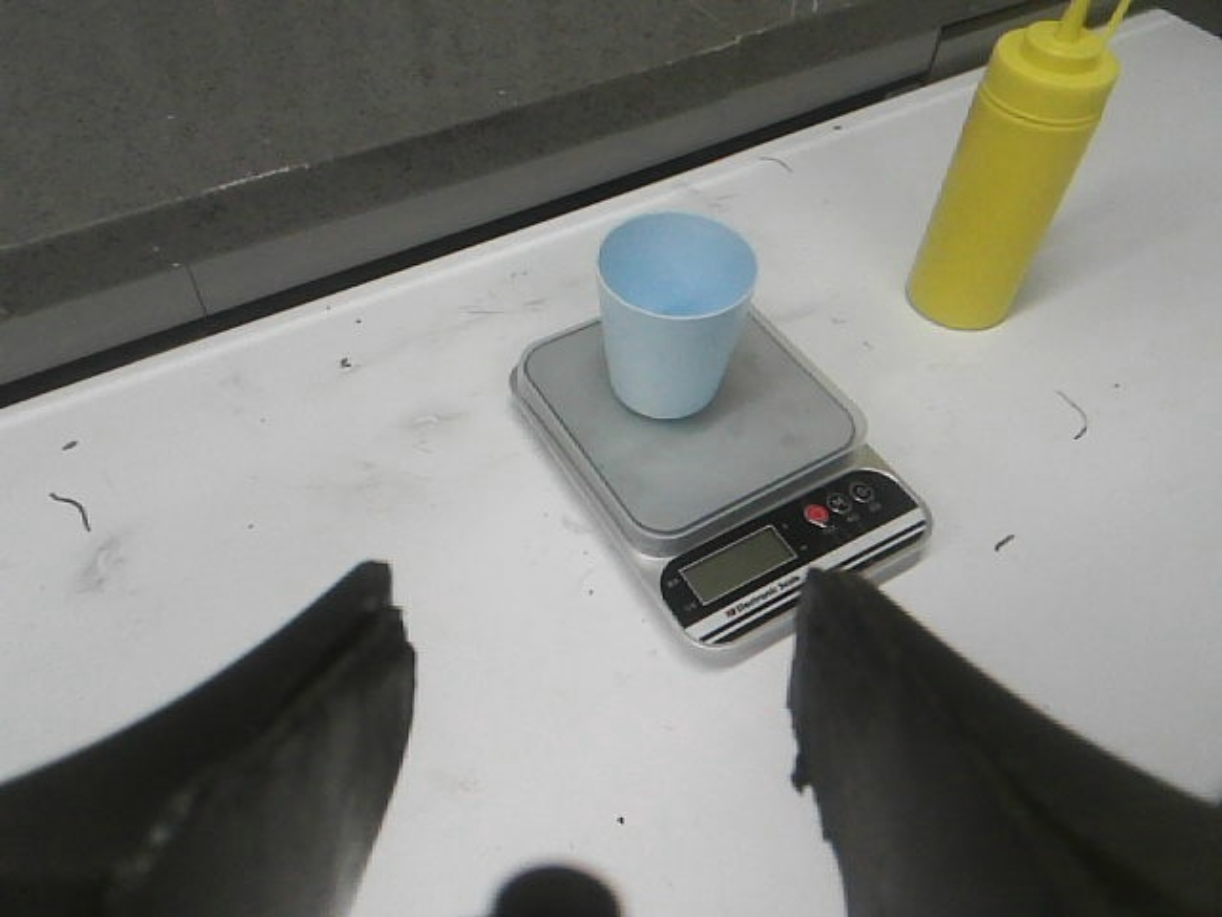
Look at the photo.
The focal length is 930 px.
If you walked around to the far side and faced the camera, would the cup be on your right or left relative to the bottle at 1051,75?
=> right
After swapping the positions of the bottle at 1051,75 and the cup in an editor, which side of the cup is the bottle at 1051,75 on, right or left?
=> left
